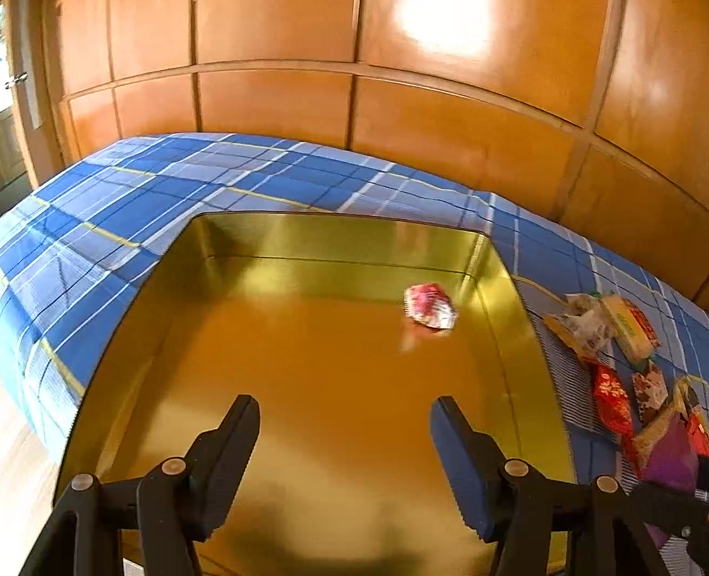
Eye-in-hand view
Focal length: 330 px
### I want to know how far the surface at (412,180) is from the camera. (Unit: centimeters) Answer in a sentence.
In camera coordinates, the surface at (412,180) has a depth of 47.1 centimeters.

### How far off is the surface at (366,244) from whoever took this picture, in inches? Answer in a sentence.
Measured from the camera, the surface at (366,244) is 11.9 inches away.

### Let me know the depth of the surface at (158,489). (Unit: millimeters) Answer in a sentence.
The surface at (158,489) is at a depth of 57 millimeters.

